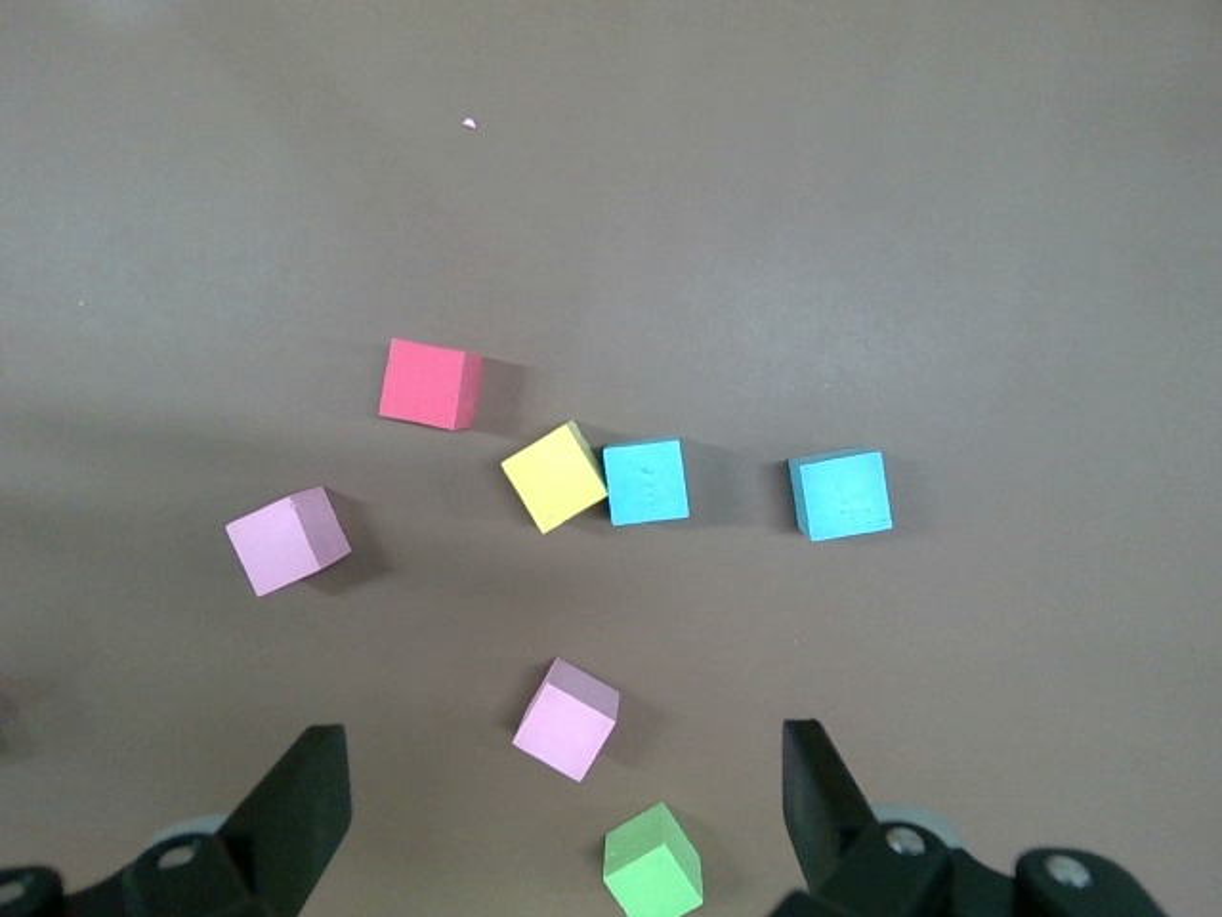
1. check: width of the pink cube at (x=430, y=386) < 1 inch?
no
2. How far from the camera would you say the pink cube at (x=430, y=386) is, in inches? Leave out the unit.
22.0
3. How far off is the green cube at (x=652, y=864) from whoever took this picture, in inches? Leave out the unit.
22.9
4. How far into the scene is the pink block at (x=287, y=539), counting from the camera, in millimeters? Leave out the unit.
570
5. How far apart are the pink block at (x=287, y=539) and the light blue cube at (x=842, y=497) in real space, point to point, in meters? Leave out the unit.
0.424
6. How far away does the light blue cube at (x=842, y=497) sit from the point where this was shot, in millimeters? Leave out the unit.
545
